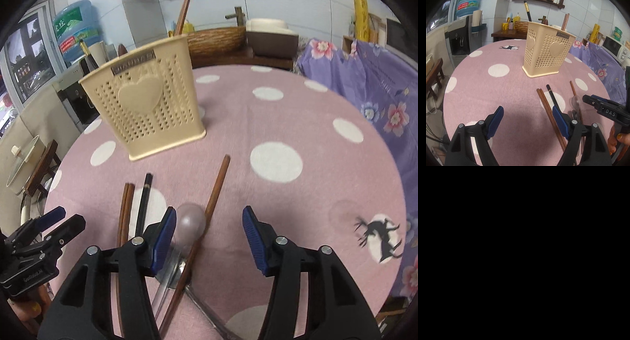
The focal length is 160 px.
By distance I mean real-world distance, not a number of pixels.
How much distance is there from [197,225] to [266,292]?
3.70 inches

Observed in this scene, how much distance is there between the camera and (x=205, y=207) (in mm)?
173

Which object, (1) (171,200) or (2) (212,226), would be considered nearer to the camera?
(2) (212,226)

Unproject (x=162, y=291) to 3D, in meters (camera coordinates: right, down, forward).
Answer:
(-0.047, 0.120, 0.119)

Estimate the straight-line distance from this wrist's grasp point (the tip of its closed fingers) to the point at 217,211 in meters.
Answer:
0.04

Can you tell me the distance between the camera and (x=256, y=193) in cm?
17.4

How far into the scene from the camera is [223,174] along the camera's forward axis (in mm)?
192

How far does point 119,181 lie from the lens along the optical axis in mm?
221

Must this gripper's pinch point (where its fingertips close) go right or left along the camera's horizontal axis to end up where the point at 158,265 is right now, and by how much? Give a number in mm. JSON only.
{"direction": "left", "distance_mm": 27}

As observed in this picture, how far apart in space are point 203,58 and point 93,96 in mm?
657

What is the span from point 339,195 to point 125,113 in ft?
0.96

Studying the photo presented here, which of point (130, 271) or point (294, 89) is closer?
point (130, 271)

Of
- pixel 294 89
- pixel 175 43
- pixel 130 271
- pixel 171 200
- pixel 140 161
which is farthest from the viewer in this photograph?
pixel 294 89

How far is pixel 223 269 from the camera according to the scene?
12.9cm

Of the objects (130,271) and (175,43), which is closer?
(130,271)

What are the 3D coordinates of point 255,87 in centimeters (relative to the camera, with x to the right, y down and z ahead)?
(11.1, -19.7, 34.3)

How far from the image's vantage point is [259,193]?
0.568ft

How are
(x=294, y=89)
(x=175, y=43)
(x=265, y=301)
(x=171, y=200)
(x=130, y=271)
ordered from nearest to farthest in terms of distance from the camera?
(x=130, y=271) < (x=265, y=301) < (x=175, y=43) < (x=171, y=200) < (x=294, y=89)

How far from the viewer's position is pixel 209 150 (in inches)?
8.96

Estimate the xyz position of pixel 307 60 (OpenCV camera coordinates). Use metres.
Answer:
(0.418, -0.462, 0.471)

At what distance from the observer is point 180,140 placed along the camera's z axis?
242 millimetres

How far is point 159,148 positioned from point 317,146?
0.24 meters

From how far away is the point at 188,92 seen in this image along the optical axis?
18.6cm

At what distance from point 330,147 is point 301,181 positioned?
0.09 meters

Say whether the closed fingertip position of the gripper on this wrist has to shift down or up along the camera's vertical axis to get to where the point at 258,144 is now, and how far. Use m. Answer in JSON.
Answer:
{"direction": "up", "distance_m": 0.072}

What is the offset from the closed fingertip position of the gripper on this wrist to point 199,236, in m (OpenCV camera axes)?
(-0.011, 0.028, 0.016)

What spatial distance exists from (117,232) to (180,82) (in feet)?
0.65
